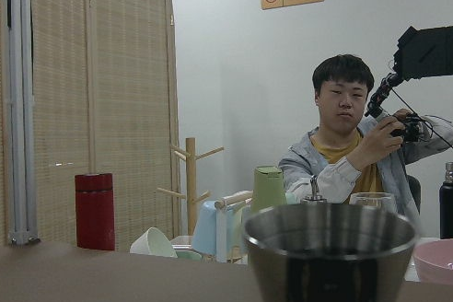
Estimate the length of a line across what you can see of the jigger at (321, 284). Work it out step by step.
True span ~ 5.5 cm
Endpoints: (258, 284), (400, 284)
Span in pixels = 400 - 258 = 142 px
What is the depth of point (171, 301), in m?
0.47
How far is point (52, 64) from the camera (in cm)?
138.3
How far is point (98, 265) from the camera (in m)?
0.62
